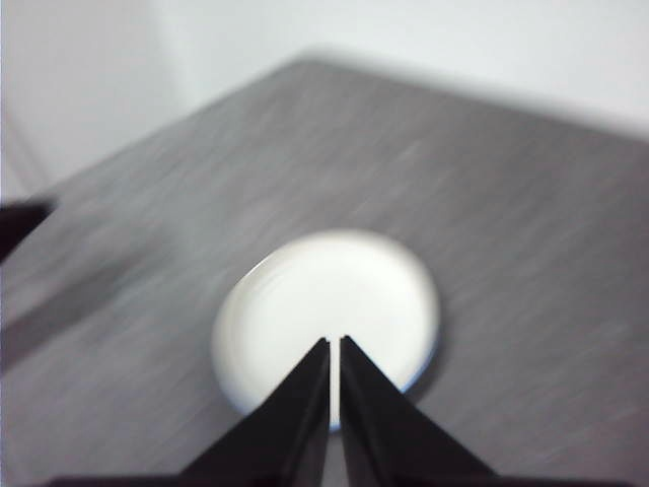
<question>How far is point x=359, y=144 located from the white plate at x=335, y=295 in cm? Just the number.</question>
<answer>30.8</answer>
